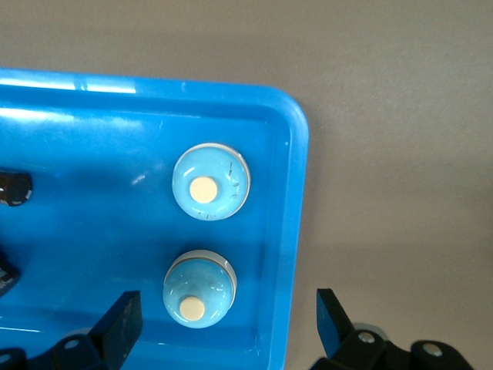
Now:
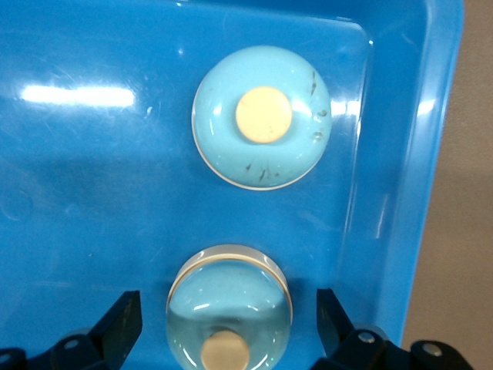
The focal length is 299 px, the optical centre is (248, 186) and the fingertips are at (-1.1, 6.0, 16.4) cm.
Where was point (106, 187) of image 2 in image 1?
[128, 218]
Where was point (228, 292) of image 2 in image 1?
[194, 277]
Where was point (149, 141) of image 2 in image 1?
[151, 192]
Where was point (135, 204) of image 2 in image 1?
[144, 228]
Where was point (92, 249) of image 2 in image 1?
[120, 254]
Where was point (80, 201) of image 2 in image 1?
[112, 227]
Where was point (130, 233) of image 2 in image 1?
[142, 244]
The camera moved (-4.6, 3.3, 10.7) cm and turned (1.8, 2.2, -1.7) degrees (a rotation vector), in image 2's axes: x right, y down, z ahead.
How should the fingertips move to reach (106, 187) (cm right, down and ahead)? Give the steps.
Match in image 1: (128, 218)
Lens distortion: small
With the camera's turn undone = (128, 218) rotated by (-1.8, -2.2, 1.7) degrees = (113, 224)
Parallax in y = 224 - 187 = 37 px
Pixels from centre = 224 - 186 = 38 px
Depth = (focal length × move down - pixels from centre × move ahead) / parallax = (299 × 3.3 - 38 × 10.7) / 37 = (986.7 - 406.6) / 37 = 580.1 / 37 = 15.7 cm
Right of the camera = (x - centre x) × depth / focal length = (106 - 248) × 15.7 / 299 = -7.5 cm
Down from the camera = (y - centre y) × depth / focal length = (187 - 186) × 15.7 / 299 = 0.1 cm
Offset = (right, down, depth) - fingertips = (-7.5, 0.1, 15.7) - (-1.1, 6.0, 16.4) = (-6.4, -5.9, -0.7) cm
Between the fingers? no
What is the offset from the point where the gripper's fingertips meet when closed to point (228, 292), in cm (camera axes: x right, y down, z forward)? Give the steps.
Match in image 1: (194, 277)
Lens distortion: small
With the camera's turn undone = (194, 277) rotated by (-1.8, -2.2, 1.7) degrees = (179, 286)
Parallax in x = 179 - 228 = -49 px
Pixels from centre = 179 - 248 = -69 px
Depth = (focal length × move right - pixels from centre × move ahead) / parallax = (299 × (-4.6) - (-69) × 10.7) / (-49) = (-1375.4 - (-738.3)) / (-49) = -637.1 / (-49) = 13.0 cm
Right of the camera = (x - centre x) × depth / focal length = (228 - 248) × 13.0 / 299 = -0.9 cm
Down from the camera = (y - centre y) × depth / focal length = (292 - 186) × 13.0 / 299 = 4.6 cm
Offset = (right, down, depth) - fingertips = (-0.9, 4.6, 13.0) - (-1.1, 6.0, 16.4) = (0.2, -1.4, -3.4) cm
Between the fingers? maybe
